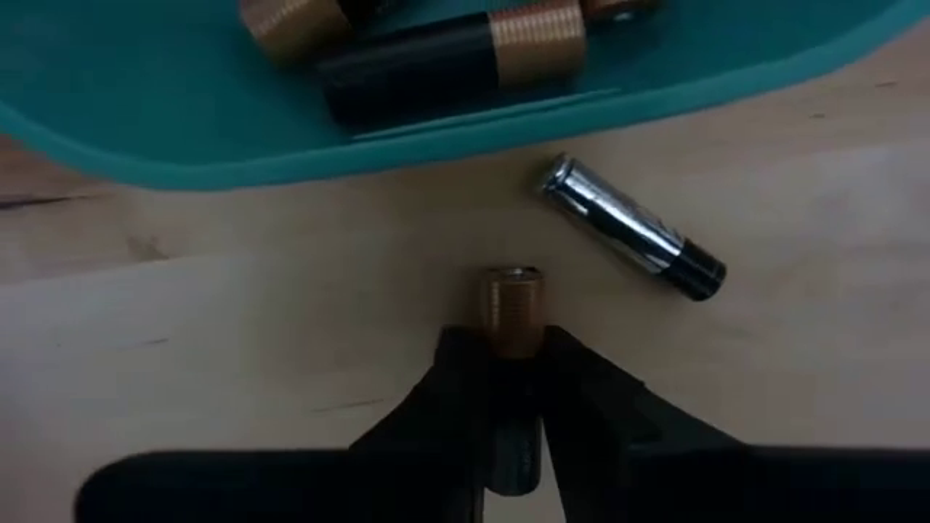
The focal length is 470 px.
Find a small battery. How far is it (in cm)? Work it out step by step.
Position in the image: (628, 227)
Edge pixels: (548, 172), (715, 291)
Size in the image = √((715 − 548)² + (291 − 172)²) = 205 px
Real size ≈ 4.2 cm
Depth = focal length × real size ÷ size in the image = 470 × 4.2 ÷ 205 = 9.6 cm
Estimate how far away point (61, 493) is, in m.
0.118
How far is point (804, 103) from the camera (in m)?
0.097
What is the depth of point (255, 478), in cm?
3.5
